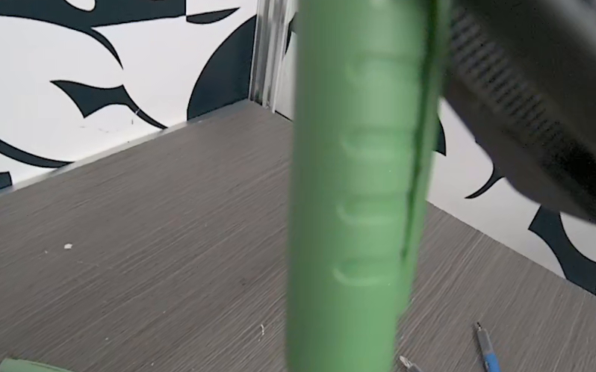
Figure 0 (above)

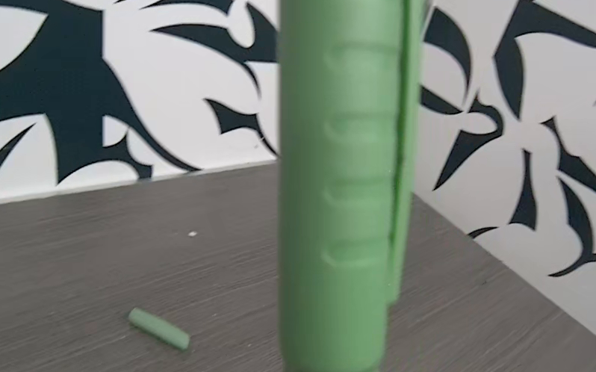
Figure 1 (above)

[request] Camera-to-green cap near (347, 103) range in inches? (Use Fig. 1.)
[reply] 2.0 inches or so.
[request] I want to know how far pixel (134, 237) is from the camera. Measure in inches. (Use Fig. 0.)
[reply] It's 21.1 inches away.
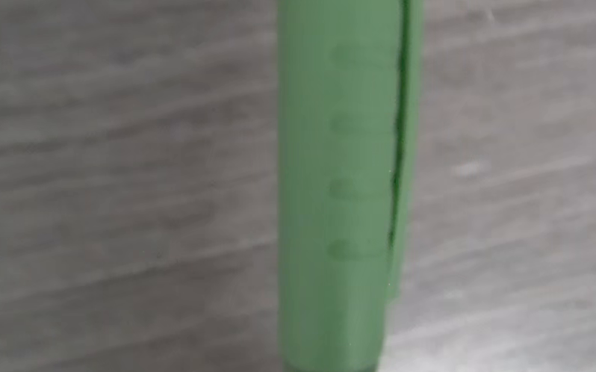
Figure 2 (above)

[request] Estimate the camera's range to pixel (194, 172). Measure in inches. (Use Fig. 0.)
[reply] That's 25.6 inches.
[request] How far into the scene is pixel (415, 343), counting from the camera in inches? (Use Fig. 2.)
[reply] Somewhere near 3.8 inches.
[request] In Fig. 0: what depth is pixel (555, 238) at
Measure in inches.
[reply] Approximately 26.0 inches.
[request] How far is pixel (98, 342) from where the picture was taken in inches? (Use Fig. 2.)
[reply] About 3.5 inches from the camera.
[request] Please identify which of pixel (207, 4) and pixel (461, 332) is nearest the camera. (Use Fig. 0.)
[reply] Pretty sure it's pixel (461, 332).
